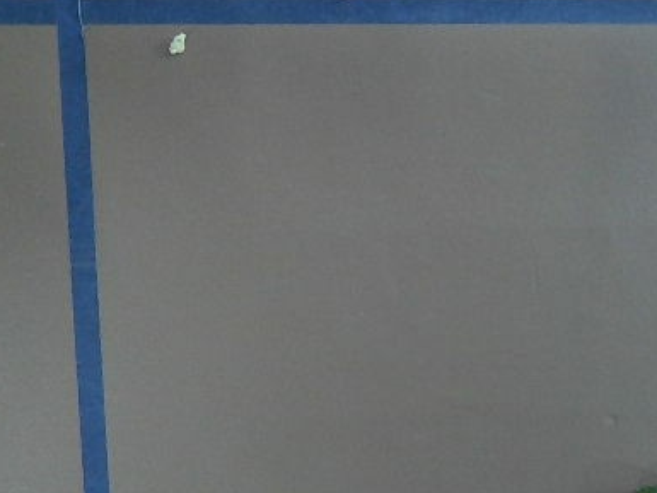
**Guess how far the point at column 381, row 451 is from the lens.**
31.1 cm

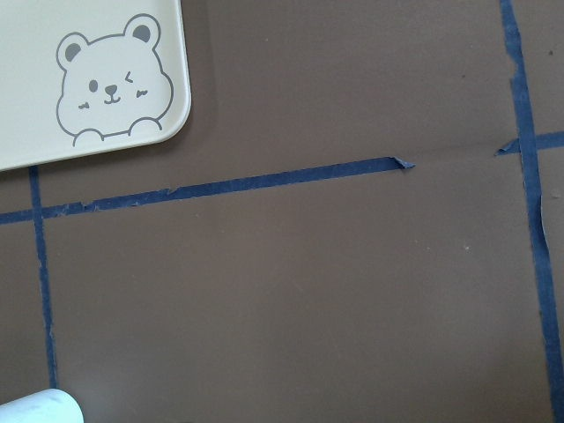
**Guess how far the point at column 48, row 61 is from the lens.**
35.8 cm

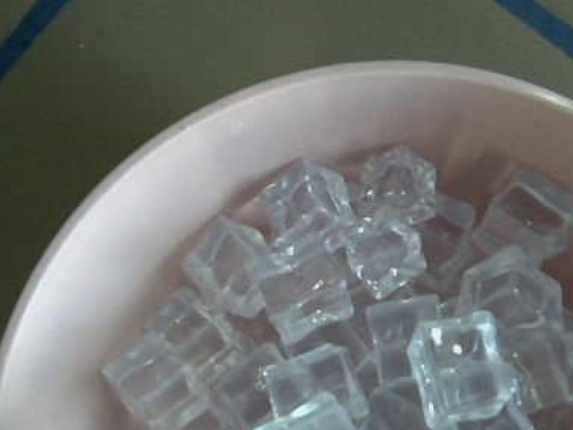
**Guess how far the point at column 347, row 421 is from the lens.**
17.7 cm

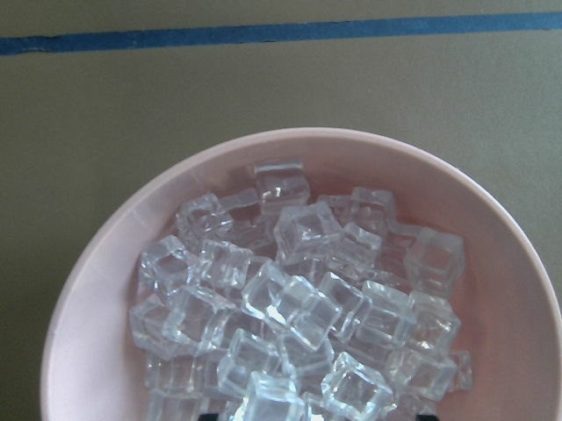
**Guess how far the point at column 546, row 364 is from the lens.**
16.7 cm

